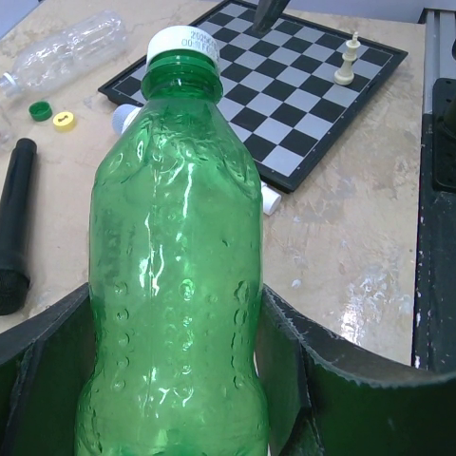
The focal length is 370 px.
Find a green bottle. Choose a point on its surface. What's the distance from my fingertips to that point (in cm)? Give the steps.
Where the fingertips would meet: pixel (174, 292), depth ≈ 14.8 cm
Green bottle: pixel (175, 285), depth ≈ 10.2 cm
Forward = object depth - fingertip depth = 10.2 - 14.8 = -4.6 cm
Right of the fingertips ≈ 0.3 cm
Down from the fingertips ≈ -0.9 cm
Total distance = √(forward² + right² + down²) = √((-4.6)² + 0.3² + (-0.9)²) = 4.7 cm
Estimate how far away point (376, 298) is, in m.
0.348
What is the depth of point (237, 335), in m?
0.106
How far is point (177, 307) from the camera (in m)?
0.101
